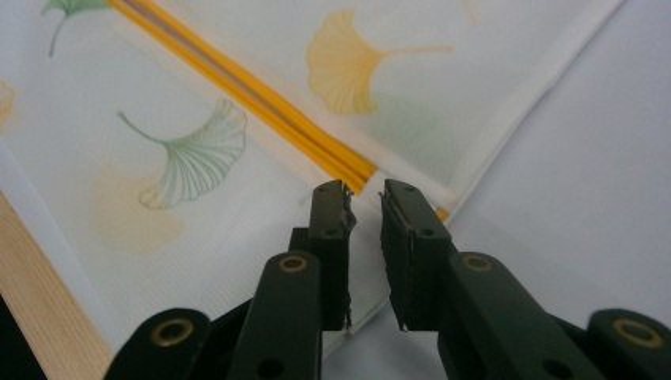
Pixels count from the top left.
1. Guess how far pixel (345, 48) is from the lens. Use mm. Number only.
151
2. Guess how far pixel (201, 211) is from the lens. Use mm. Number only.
116
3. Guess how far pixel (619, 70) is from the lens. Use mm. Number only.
129
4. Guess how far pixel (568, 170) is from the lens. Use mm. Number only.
116
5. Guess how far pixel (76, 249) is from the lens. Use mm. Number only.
121
